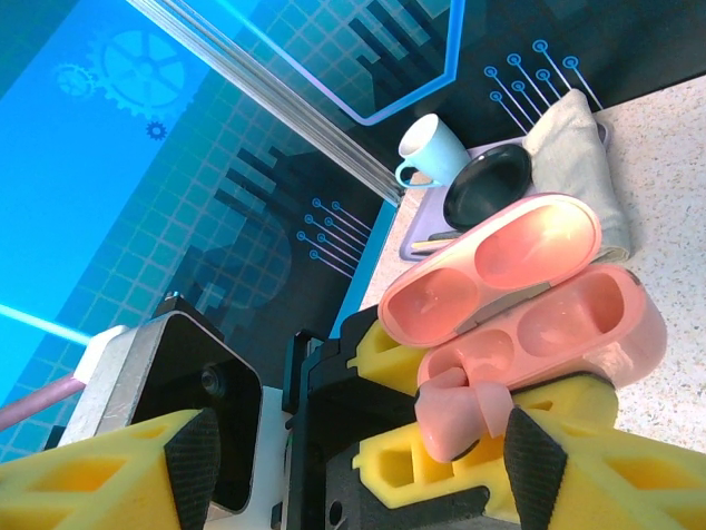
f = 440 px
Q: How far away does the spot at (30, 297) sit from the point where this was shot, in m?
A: around 0.580 m
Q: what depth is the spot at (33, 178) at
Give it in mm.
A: around 592 mm
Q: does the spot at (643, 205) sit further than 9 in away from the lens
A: yes
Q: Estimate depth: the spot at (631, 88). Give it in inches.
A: around 21.0 in
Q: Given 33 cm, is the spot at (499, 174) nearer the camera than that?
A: no
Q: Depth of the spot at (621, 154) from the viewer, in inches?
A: around 20.2 in
